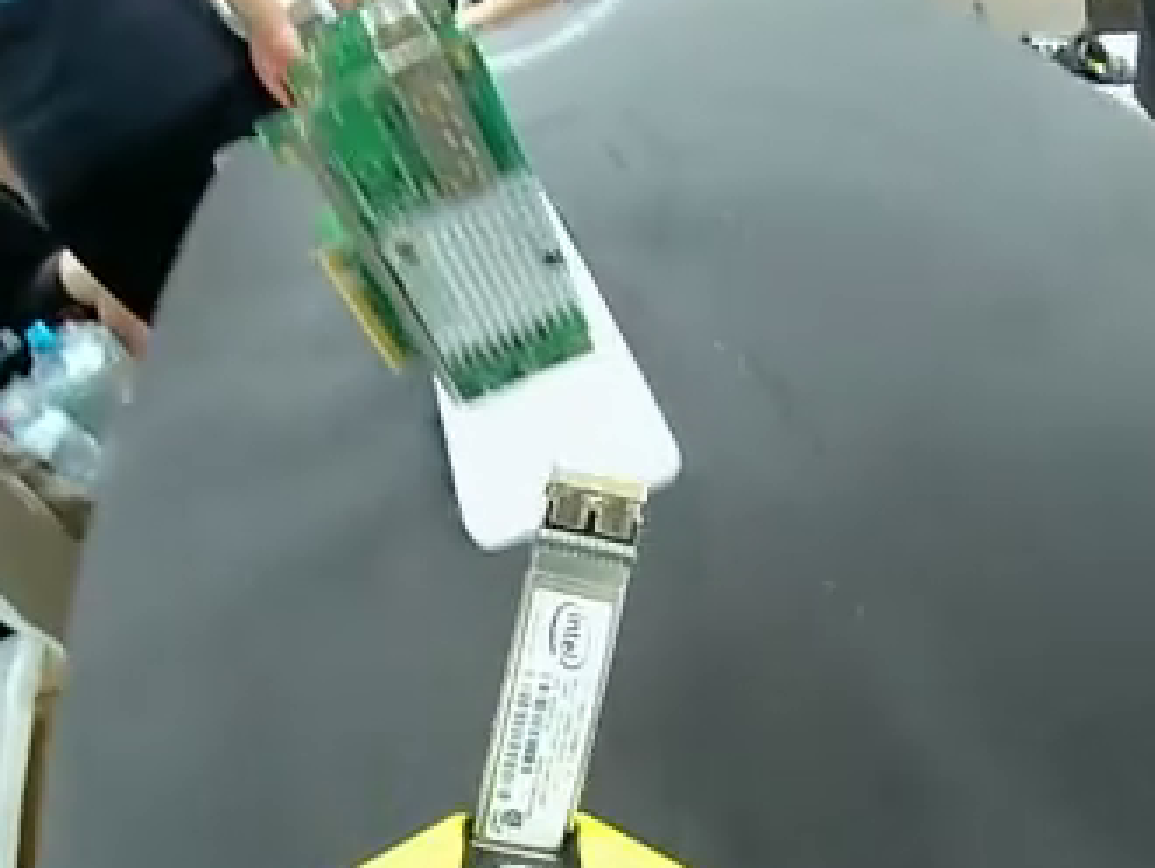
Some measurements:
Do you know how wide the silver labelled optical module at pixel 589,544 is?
1.4 cm
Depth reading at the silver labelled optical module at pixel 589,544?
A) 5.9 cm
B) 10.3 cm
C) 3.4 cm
B
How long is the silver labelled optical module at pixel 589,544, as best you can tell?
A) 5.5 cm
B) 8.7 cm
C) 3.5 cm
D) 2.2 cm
A
